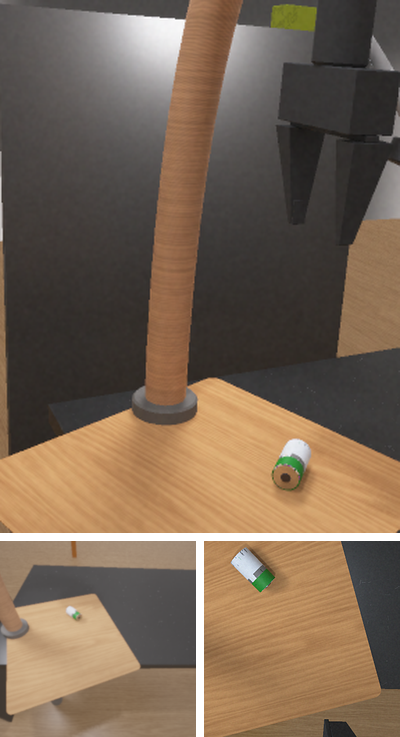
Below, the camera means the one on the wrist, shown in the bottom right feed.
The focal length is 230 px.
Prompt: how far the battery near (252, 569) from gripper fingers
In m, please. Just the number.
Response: 0.276

